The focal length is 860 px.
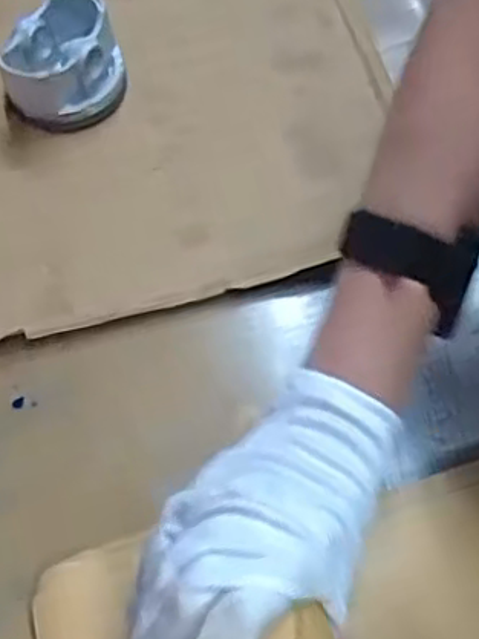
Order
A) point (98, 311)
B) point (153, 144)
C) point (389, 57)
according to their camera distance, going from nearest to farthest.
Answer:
point (98, 311), point (153, 144), point (389, 57)

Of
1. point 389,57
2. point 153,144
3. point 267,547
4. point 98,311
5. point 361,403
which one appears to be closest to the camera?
point 267,547

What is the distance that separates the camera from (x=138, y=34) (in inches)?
24.43

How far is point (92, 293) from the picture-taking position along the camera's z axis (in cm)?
53.3

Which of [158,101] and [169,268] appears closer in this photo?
[169,268]

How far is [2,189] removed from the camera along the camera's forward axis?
22.64 inches

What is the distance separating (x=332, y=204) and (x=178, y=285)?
4.44 inches

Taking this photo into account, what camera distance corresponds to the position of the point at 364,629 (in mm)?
423

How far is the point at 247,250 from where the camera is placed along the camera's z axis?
0.542 meters

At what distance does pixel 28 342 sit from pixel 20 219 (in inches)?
3.48

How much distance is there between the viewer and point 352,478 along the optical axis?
38.8cm

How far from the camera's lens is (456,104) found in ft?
1.304

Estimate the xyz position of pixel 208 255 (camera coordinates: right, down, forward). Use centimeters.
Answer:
(-1.9, -4.0, 54.2)

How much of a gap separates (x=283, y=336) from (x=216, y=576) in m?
0.203

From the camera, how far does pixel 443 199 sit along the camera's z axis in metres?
0.411

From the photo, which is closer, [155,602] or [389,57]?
[155,602]

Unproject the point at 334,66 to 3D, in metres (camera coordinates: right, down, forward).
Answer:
(0.068, -0.181, 0.614)

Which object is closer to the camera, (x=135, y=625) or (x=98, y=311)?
(x=135, y=625)

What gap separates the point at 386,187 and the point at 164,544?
0.200 meters

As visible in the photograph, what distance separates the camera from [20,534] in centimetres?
48.6

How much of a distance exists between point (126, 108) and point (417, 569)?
358 mm

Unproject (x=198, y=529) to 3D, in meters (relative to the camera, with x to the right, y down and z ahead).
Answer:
(-0.018, 0.092, 0.377)

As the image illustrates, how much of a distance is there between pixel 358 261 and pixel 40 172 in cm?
27.0
